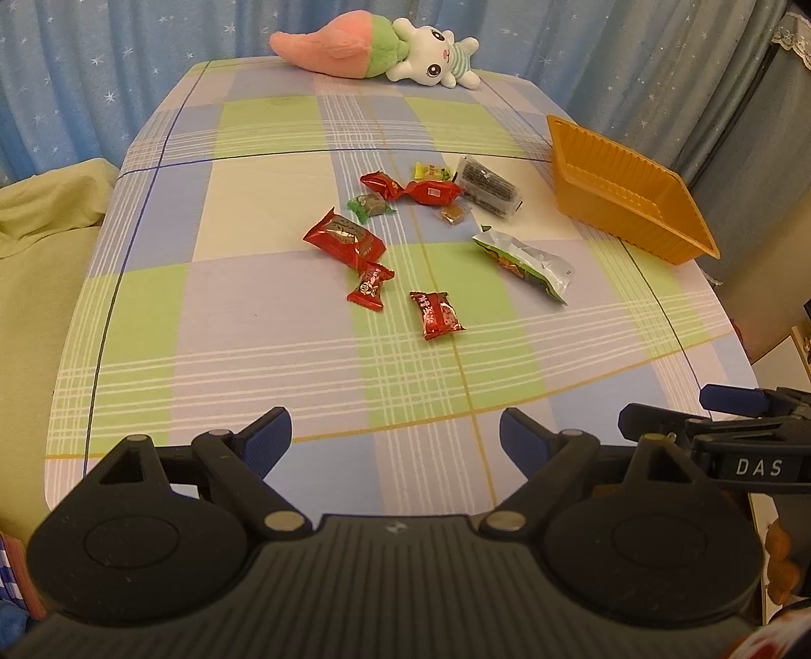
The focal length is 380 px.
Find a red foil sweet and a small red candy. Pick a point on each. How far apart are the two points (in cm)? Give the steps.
Red foil sweet: pixel (440, 319), depth: about 30.8 cm
Small red candy: pixel (367, 294), depth: about 31.5 cm
Difference in the image plane: about 6.3 cm
Depth difference = 31.5 - 30.8 = 0.7 cm
Total distance = sqrt(difference in the image plane^2 + depth difference^2) = sqrt(6.3^2 + 0.7^2) = 6.3 cm
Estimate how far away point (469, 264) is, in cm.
36.8
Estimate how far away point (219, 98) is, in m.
0.498
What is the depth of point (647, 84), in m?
0.896
